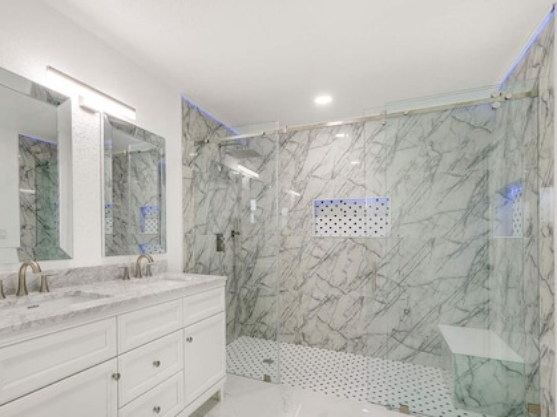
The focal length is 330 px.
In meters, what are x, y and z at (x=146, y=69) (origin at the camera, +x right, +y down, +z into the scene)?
(-1.02, -1.05, 2.43)

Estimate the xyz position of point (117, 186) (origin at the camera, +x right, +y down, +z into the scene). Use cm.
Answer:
(-111, -15, 210)

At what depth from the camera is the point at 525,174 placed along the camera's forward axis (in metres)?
2.38

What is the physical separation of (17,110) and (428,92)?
120 inches

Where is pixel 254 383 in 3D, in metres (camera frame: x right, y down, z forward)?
(-0.22, 1.50, 2.66)

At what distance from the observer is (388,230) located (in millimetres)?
2751

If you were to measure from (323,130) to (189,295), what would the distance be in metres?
2.50

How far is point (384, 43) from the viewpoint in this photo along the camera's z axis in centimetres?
232

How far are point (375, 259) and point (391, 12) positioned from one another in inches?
73.6

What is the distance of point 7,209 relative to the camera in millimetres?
1445

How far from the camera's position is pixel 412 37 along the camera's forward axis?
2.29 meters

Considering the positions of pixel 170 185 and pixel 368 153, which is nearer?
pixel 170 185

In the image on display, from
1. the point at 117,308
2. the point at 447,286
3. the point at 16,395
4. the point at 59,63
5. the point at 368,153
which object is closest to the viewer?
the point at 16,395

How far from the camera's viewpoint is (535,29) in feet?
7.49

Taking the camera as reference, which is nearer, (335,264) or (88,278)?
(88,278)

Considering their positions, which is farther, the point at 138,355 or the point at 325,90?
the point at 325,90

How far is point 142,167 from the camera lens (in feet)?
7.74

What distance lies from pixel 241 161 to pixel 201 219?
2.28 ft

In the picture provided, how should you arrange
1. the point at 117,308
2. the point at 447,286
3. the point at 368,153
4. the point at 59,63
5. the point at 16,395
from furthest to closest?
the point at 368,153 → the point at 447,286 → the point at 59,63 → the point at 117,308 → the point at 16,395

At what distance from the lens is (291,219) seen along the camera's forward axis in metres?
3.81

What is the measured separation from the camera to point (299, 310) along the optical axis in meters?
3.67

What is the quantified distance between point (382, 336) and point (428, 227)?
94cm

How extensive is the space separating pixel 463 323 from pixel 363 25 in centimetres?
218
